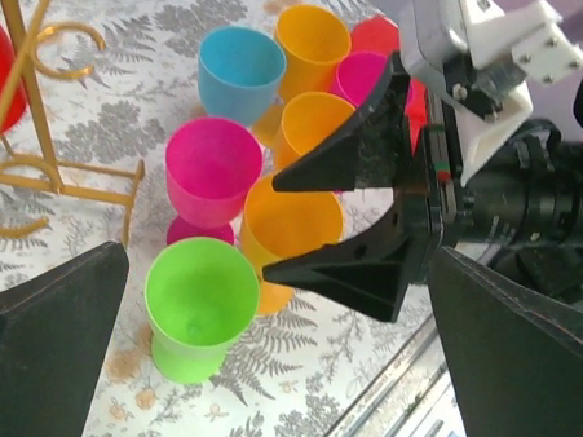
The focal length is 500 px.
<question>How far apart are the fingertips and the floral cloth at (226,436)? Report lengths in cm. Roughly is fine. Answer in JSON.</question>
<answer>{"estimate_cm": 38}</answer>
